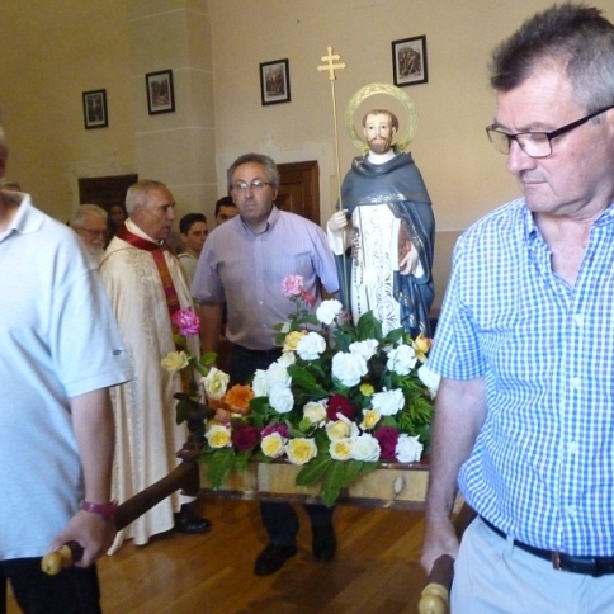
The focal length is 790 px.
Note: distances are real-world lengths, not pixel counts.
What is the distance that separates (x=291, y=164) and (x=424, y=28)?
1.60 metres

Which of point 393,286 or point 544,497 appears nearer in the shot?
point 544,497

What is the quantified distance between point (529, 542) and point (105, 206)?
290 inches

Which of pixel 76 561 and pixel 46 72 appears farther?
pixel 46 72

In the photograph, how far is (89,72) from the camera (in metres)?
7.99

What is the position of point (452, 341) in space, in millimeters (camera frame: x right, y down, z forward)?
(266, 64, 1443)

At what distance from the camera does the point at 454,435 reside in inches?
58.8

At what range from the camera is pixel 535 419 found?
1.28 meters

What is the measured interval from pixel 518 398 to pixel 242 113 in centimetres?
622

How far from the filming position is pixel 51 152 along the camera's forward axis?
27.5ft

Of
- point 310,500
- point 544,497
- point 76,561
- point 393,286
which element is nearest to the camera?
point 544,497

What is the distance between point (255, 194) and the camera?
10.9 ft

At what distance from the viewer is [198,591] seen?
3.15m

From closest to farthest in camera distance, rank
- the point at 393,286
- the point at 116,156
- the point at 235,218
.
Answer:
1. the point at 393,286
2. the point at 235,218
3. the point at 116,156

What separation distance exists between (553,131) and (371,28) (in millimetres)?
5605

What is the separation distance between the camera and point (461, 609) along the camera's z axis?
1.38 meters

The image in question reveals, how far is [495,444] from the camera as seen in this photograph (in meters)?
1.38

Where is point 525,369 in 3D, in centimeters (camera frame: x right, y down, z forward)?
(36, 10, 129)

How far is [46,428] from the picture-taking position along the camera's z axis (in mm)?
1633

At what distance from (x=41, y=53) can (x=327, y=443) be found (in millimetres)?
7329

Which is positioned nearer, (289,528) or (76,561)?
(76,561)

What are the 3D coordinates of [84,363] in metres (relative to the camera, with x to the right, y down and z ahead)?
(-0.46, 0.12, 1.62)

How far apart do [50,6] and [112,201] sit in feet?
6.89
